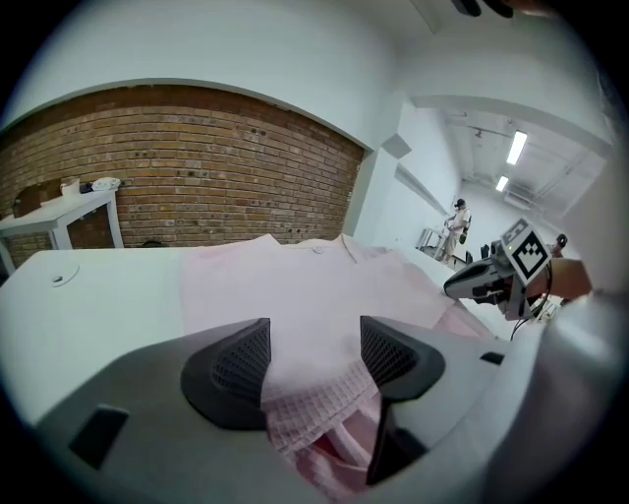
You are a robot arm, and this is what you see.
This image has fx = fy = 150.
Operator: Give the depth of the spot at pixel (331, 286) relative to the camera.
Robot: 16.1 cm.
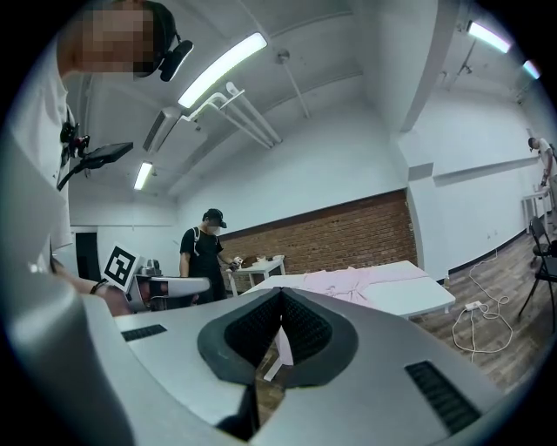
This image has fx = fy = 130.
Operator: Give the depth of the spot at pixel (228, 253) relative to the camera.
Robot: 280.2 cm.
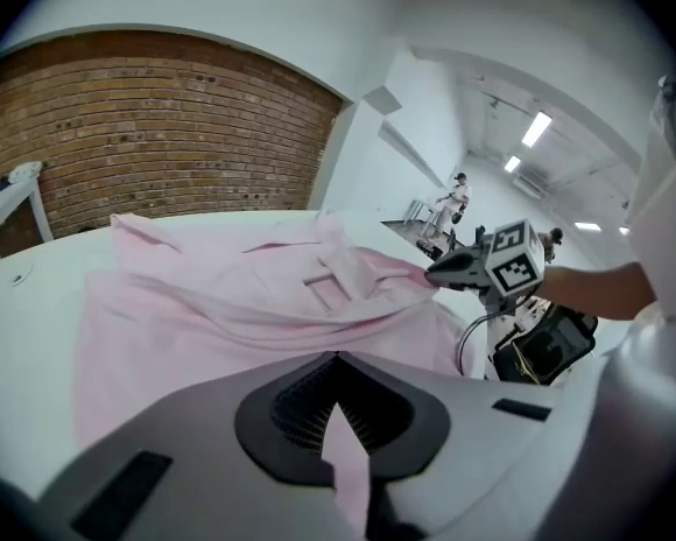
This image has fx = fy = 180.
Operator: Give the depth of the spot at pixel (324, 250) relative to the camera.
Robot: 35.2 cm.
